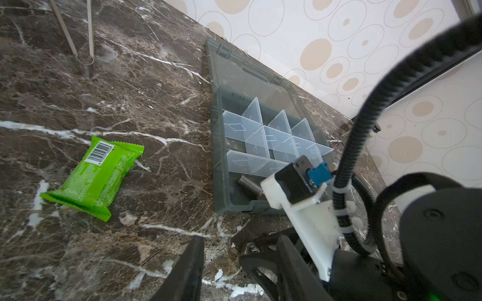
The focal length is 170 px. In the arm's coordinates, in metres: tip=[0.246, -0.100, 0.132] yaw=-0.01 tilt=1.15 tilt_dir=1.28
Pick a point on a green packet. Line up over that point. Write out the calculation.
Green packet: at (96, 174)
Where the gripper would land: (174, 262)
Gap right in the image ~ -0.094 m
Gap up in the image ~ 0.065 m
Image right, in the arm's axes = (cos(yaw), sin(yaw)) = (cos(-0.01), sin(-0.01)) = (1.000, -0.010)
Image up, in the arm's axes = (-sin(yaw), cos(yaw)) = (0.010, 1.000)
Move = gap right * image right + gap up * image up = -0.094 * (1.000, -0.010) + 0.065 * (0.010, 1.000) = (-0.093, 0.066) m
Target = tip + move = (0.246, -0.100) + (-0.093, 0.066) = (0.153, -0.034) m
Distance to move = sqrt((-0.093)**2 + 0.066**2) = 0.114 m
Lined up before the move (within 0.02 m)? 0.114 >= 0.02, so no
